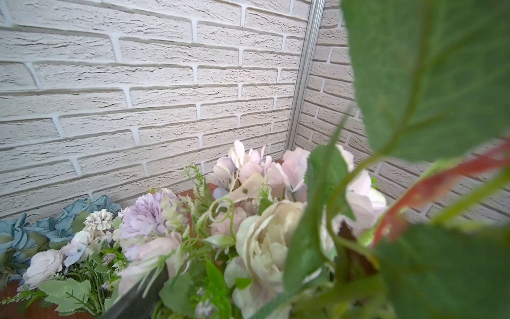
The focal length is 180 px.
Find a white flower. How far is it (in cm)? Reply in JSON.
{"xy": [98, 223], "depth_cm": 31.3}
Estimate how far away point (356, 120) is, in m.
0.597
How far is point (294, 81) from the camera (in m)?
0.715
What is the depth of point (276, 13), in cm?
54.6
